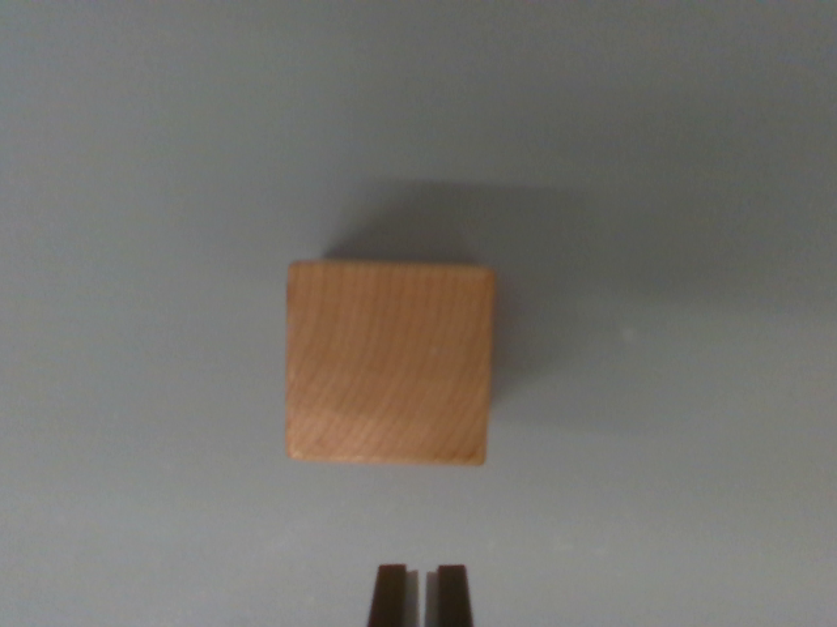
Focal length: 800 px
The wooden cube or the plain grey tabletop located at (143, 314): which one is nearer the camera?
(a) the plain grey tabletop (b) the wooden cube
b
87 mm of clearance, enough for the wooden cube?
(a) No (b) Yes
b
